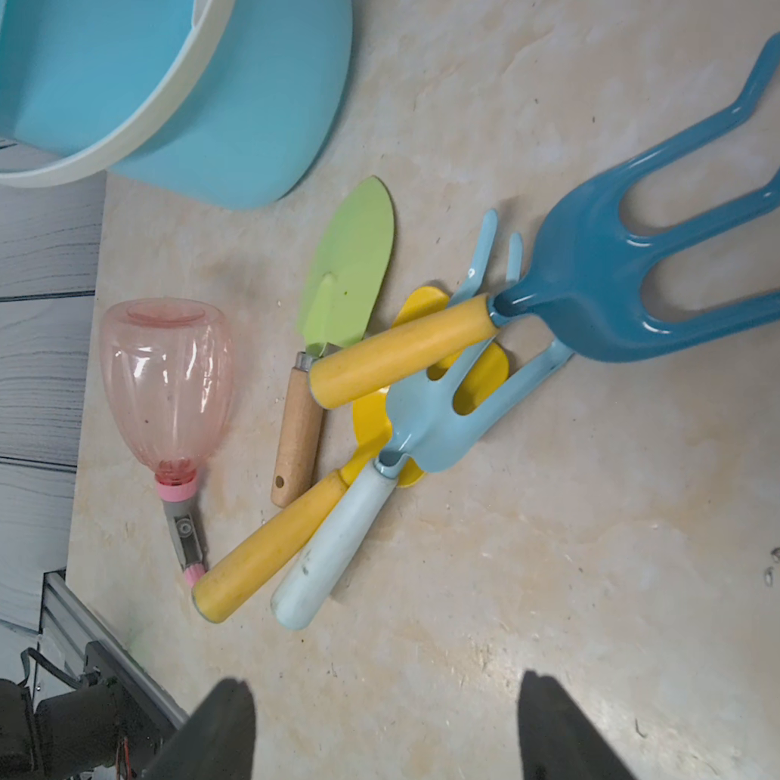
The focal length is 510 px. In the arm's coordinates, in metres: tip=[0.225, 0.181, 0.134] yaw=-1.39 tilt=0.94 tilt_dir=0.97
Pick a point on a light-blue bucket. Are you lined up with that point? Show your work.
Light-blue bucket: pixel (172, 88)
Spot straight below the gripper: (629, 587)
Error right in the image ≈ -0.135 m
Error up in the image ≈ 0.188 m
Image right, in the arm's axes = (cos(yaw), sin(yaw)) = (cos(-1.39), sin(-1.39)) = (0.180, -0.984)
Image up, in the arm's axes = (-sin(yaw), cos(yaw)) = (0.984, 0.180)
Move = error right × image right + error up × image up = -0.135 × (0.180, -0.984) + 0.188 × (0.984, 0.180) = (0.161, 0.167) m
Target = tip + move = (0.225, 0.181) + (0.161, 0.167) = (0.386, 0.348) m
Distance to move = √(0.161² + 0.167²) = 0.232 m
Lined up (within 0.02 m)? 0.232 ≥ 0.02, so no
